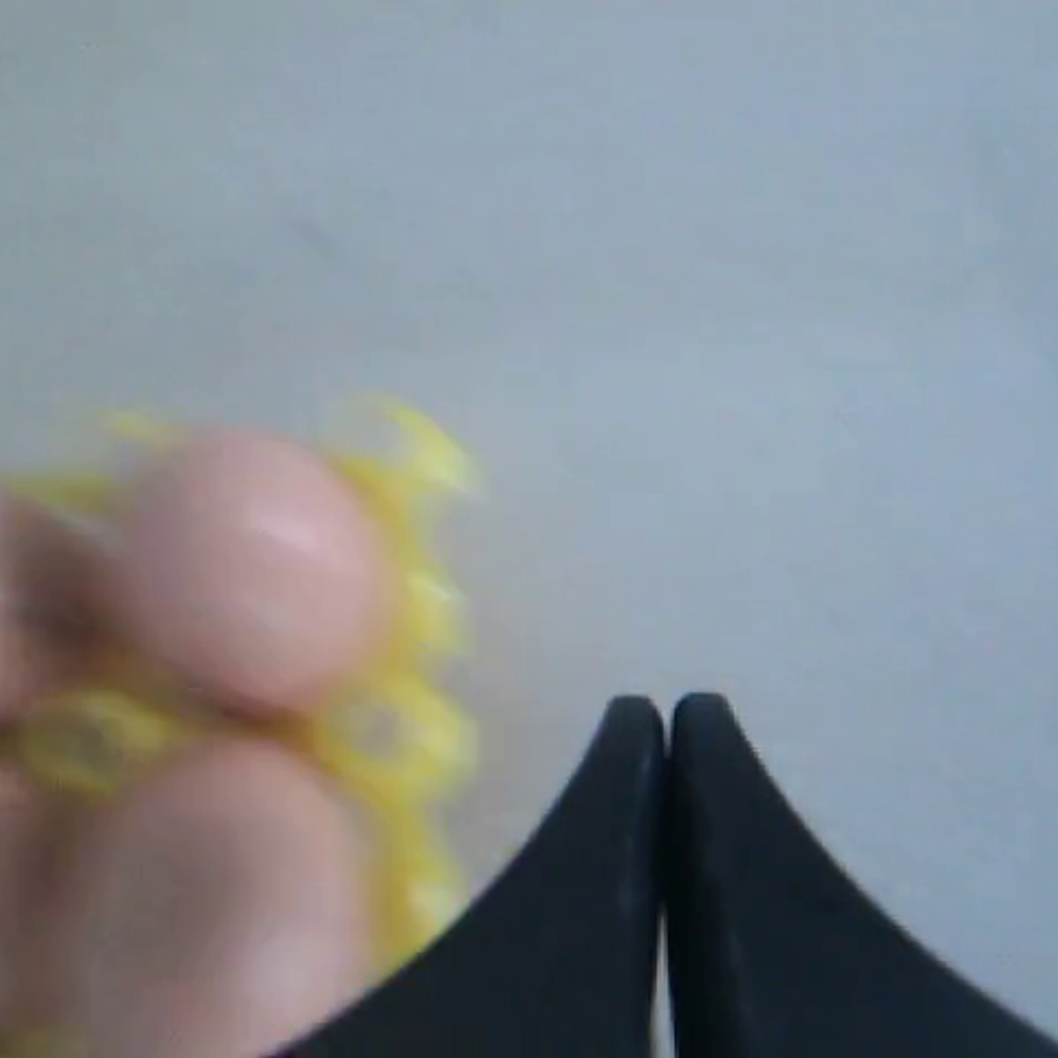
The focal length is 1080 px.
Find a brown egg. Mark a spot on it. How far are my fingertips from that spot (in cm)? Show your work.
Where the fingertips would meet: pixel (672, 774), depth ≈ 12.0 cm
Brown egg: pixel (252, 560), depth ≈ 16.7 cm
Forward = object depth − fingertip depth = 16.7 − 12.0 = 4.7 cm
Right of the fingertips ≈ -6.4 cm
Down from the fingertips ≈ -2.0 cm
Total distance = √(forward² + right² + down²) = √(4.7² + (-6.4)² + (-2.0)²) = 8.2 cm
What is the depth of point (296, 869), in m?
0.157
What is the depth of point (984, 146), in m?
0.238
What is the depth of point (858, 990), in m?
0.067
